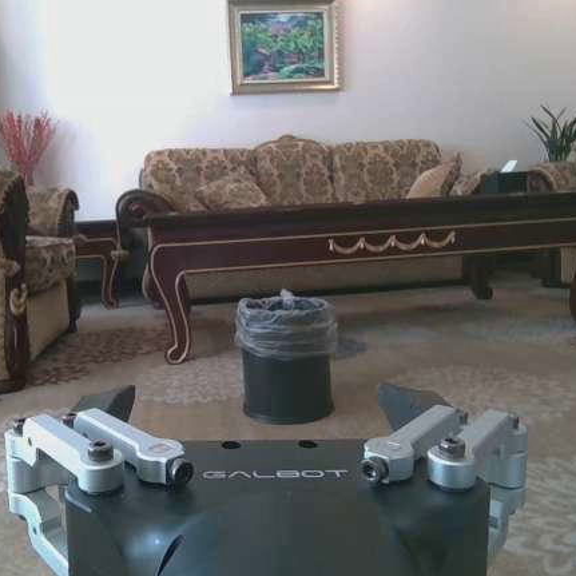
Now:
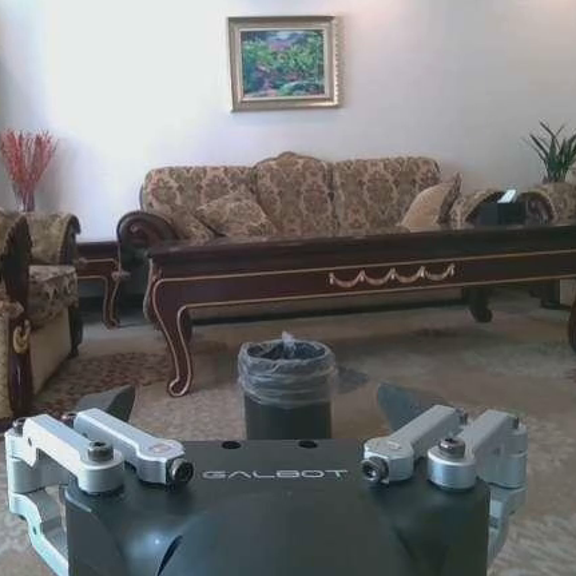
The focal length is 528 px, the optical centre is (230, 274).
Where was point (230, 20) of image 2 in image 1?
[230, 2]
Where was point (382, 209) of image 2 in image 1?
[383, 191]
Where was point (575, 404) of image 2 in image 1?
out of view
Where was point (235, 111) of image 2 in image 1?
[235, 94]
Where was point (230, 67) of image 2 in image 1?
[230, 50]
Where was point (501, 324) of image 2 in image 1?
[502, 300]
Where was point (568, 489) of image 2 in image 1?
[570, 436]
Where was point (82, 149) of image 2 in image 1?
[81, 131]
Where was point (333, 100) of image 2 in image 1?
[333, 83]
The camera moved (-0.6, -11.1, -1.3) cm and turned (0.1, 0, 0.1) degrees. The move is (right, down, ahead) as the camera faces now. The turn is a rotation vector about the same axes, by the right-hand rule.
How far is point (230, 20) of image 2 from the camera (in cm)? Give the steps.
In image 1: (230, 2)
Lens distortion: small
Without the rotation = (230, 2) rotated by (-0.1, 0, -0.1) degrees = (230, 3)
Shift in y = 3 - 20 = -17 px
Pixels from centre = 3 - 274 = -271 px
Depth = (focal length × move down - pixels from centre × move ahead) / shift = (528 × (-11.1) - (-271) × (-1.3)) / (-17) = (-5860.8 - 352.3) / (-17) = -6213.1 / (-17) = 365.5 cm
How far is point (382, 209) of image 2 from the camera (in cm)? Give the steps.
In image 1: (383, 191)
Lens distortion: small
Without the rotation = (383, 191) rotated by (-0.1, 0, -0.1) degrees = (383, 192)
Shift in y = 192 - 209 = -17 px
Pixels from centre = 192 - 274 = -82 px
Depth = (focal length × move down - pixels from centre × move ahead) / shift = (528 × (-11.1) - (-82) × (-1.3)) / (-17) = (-5860.8 - 106.6) / (-17) = -5967.4 / (-17) = 351.0 cm
